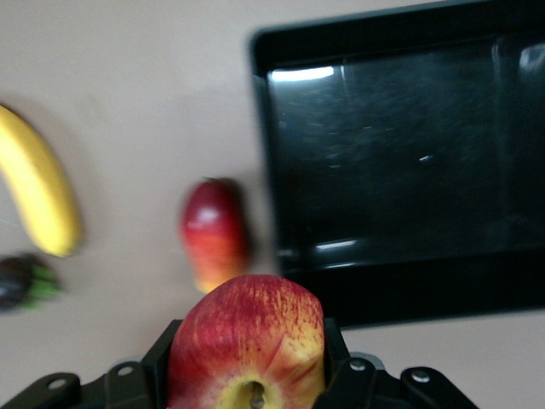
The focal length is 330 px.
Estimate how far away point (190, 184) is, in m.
0.346
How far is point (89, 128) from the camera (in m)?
0.334
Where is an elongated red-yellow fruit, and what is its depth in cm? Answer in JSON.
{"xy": [215, 232], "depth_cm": 29.9}
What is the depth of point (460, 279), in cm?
32.3
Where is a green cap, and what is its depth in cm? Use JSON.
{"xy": [41, 285], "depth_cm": 35.7}
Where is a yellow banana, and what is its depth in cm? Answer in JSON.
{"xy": [38, 192], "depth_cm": 32.1}
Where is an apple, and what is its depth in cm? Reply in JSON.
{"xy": [247, 341], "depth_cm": 13.3}
